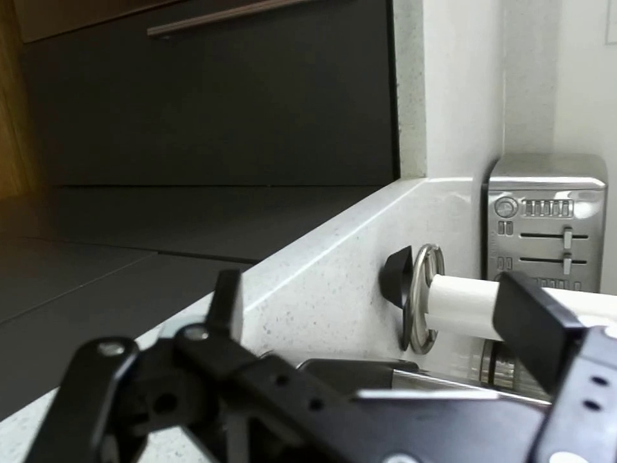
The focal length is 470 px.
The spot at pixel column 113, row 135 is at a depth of 844 millimeters.
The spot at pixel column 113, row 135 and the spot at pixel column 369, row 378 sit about 707 millimeters from each other.
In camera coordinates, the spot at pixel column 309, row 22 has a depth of 600 millimeters.
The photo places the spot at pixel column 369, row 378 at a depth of 333 millimeters.
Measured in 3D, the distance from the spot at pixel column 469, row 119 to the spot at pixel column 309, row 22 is 322 millimeters.
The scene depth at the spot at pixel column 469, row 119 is 776 millimeters.
